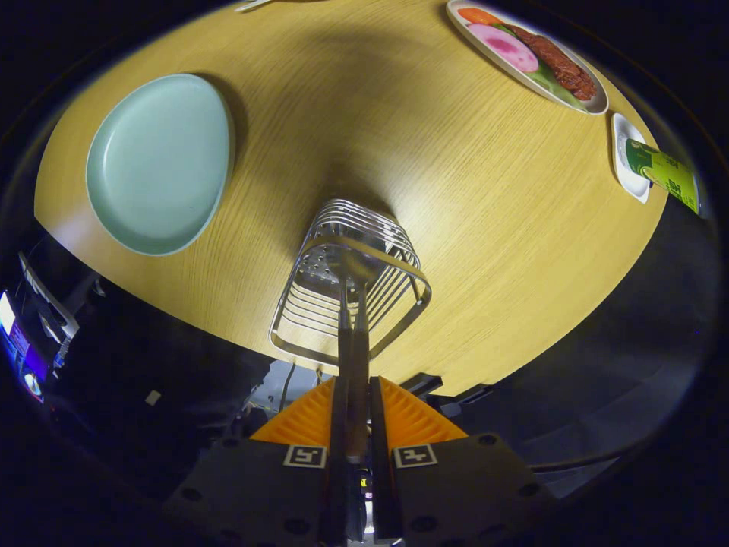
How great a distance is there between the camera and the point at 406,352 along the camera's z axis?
1.056ft

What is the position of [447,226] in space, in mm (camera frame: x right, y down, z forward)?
(75, -49, 212)

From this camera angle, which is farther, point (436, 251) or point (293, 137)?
point (436, 251)

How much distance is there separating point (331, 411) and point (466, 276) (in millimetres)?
206

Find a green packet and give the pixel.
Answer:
(657, 172)

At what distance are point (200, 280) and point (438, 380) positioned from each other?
15.15 inches

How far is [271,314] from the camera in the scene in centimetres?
27.7

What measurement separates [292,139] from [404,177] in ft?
0.32

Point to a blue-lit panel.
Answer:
[12, 327]

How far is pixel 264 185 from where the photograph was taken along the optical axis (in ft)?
0.61

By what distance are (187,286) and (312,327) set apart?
17.1cm

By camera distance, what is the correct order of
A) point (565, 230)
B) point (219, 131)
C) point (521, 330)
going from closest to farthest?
point (219, 131) → point (565, 230) → point (521, 330)

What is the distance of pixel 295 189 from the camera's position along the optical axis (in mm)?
191

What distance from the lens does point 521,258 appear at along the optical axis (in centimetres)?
23.2

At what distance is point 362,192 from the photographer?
0.19 metres

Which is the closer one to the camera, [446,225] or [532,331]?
[446,225]

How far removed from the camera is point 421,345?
313 mm

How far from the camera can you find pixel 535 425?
41.2cm

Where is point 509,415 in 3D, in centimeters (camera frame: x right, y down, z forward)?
(40.5, 44.2, 48.7)
